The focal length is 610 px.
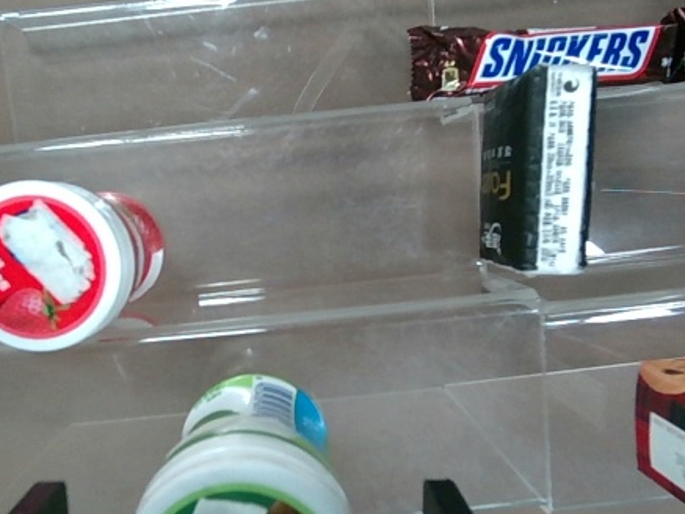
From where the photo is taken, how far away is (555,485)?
0.230 m

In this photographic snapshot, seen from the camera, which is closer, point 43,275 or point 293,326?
point 43,275

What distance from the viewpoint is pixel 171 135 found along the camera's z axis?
28.0 cm

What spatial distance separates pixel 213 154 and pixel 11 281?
155mm

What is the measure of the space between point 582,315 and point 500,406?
0.144ft

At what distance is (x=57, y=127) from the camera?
34.2cm

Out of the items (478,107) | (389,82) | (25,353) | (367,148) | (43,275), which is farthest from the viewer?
(389,82)

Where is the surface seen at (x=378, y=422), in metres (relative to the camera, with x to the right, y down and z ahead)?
(0.013, 0.061, 0.222)

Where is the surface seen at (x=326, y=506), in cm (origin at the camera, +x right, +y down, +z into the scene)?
(-0.4, 5.5, 13.2)

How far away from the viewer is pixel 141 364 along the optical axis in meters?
0.213

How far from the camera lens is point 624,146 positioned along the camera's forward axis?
0.370 meters

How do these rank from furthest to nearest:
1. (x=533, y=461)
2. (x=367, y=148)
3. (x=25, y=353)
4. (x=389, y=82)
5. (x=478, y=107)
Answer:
1. (x=389, y=82)
2. (x=367, y=148)
3. (x=478, y=107)
4. (x=533, y=461)
5. (x=25, y=353)

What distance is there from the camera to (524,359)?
0.735ft

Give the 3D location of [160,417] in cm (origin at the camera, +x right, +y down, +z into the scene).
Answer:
(-6.8, 6.0, 21.9)

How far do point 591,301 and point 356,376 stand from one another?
0.293 ft

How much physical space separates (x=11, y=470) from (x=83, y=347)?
59 mm

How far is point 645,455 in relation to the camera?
216 mm

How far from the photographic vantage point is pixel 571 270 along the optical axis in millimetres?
229

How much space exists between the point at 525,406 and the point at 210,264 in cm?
19.6

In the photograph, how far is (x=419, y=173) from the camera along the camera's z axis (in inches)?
13.01

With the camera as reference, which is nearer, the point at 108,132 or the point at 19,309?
the point at 19,309

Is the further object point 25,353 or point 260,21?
point 260,21

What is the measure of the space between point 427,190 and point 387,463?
0.159m
